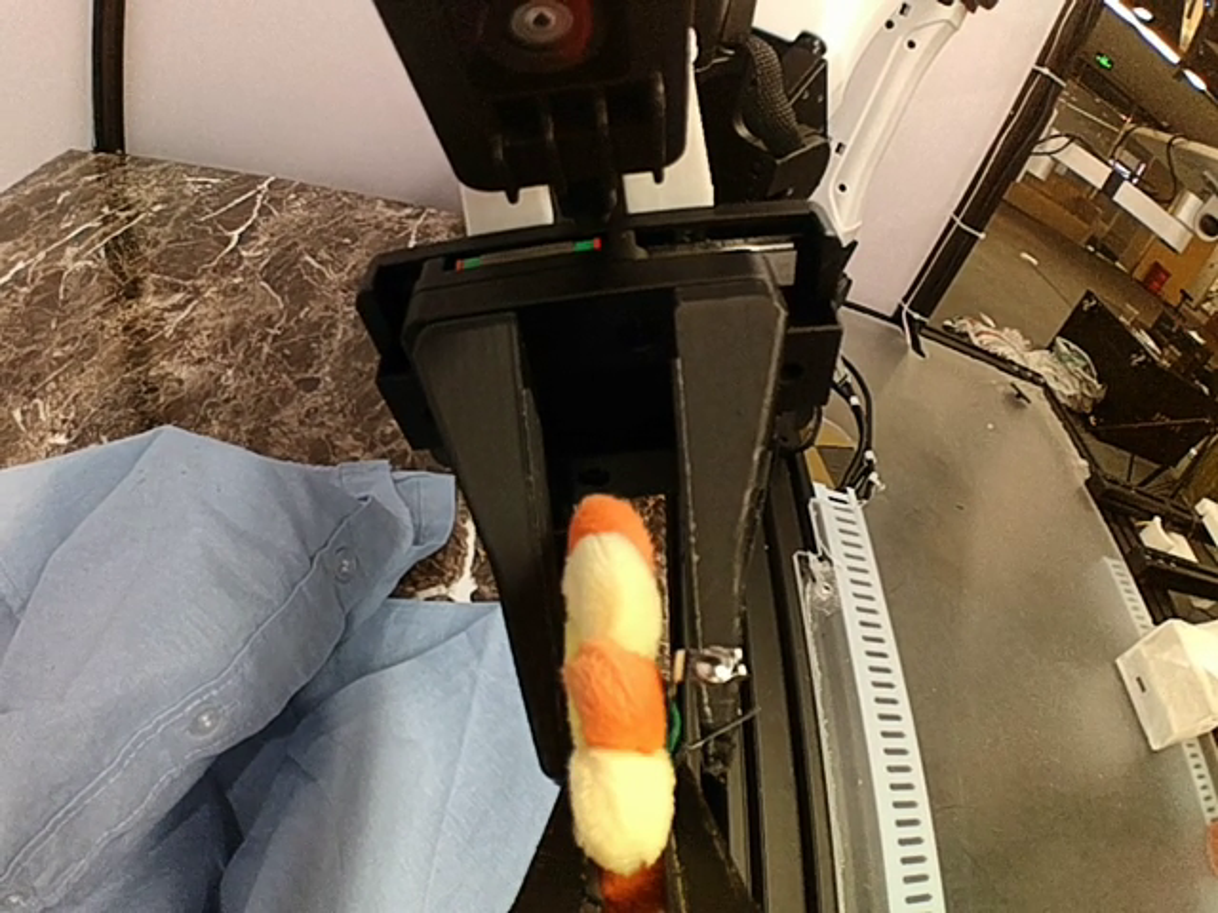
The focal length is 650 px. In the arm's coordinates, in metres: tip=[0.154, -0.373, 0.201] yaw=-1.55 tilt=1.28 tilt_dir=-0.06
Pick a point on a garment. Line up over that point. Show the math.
Garment: at (242, 731)
Spot straight below the gripper: (614, 799)
Offset right in the image ≈ -0.089 m
Offset up in the image ≈ 0.036 m
Image right, in the arm's axes = (cos(yaw), sin(yaw)) = (cos(-1.55), sin(-1.55)) = (0.021, -1.000)
Image up, in the arm's axes = (-sin(yaw), cos(yaw)) = (1.000, 0.021)
Move = offset right × image right + offset up × image up = -0.089 × (0.021, -1.000) + 0.036 × (1.000, 0.021) = (0.034, 0.090) m
Goal = tip + move = (0.154, -0.373) + (0.034, 0.090) = (0.188, -0.283) m
Distance to move = √(0.034² + 0.090²) = 0.096 m
Lined up to begin with (within 0.02 m)? 0.096 ≥ 0.02, so no
